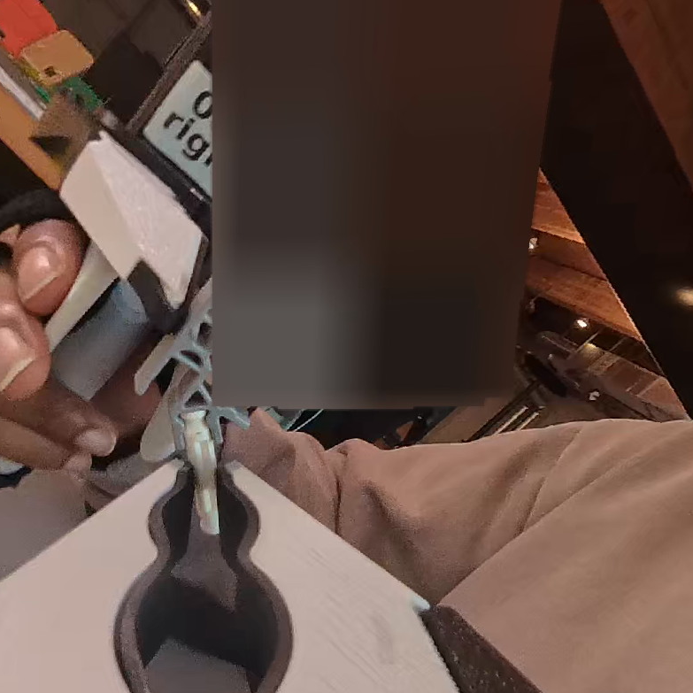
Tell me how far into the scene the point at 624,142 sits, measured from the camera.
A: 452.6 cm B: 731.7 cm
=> A
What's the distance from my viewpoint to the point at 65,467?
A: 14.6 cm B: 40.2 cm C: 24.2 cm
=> C
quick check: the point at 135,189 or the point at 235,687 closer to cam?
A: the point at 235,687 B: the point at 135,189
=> B
